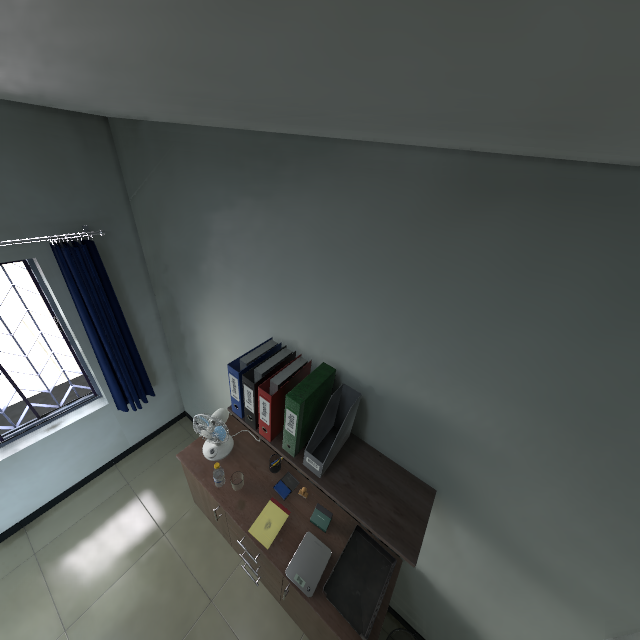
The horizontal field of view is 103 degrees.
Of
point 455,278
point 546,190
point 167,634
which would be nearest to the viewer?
point 546,190

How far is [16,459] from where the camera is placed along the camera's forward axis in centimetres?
174.4

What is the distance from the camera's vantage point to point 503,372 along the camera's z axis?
29.43 inches

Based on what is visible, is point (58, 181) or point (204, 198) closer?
point (204, 198)

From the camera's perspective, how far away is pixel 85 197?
150.8 cm

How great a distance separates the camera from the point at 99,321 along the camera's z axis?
1.69 m

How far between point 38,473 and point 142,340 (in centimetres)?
117.4

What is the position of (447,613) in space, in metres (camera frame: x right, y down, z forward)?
(0.705, 1.624, 1.397)

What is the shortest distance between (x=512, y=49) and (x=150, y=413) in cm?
313.7

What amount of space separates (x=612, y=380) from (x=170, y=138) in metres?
1.84

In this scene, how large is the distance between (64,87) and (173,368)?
2419 mm

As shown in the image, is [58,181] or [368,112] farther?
[58,181]

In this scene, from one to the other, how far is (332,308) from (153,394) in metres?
2.15

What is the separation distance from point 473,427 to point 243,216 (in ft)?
4.04

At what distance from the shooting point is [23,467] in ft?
5.89

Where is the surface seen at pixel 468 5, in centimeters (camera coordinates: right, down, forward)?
(5.8, -12.2, 9.8)

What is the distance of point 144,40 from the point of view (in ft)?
0.60

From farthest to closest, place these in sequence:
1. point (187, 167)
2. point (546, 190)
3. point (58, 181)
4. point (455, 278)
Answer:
point (58, 181) → point (187, 167) → point (455, 278) → point (546, 190)

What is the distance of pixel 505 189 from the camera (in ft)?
1.94

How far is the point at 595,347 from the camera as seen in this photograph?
60.6 cm

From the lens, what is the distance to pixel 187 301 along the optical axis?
1767mm

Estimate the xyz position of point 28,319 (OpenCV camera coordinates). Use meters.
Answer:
(-5.081, -0.009, 4.401)

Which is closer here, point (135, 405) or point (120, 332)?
point (120, 332)
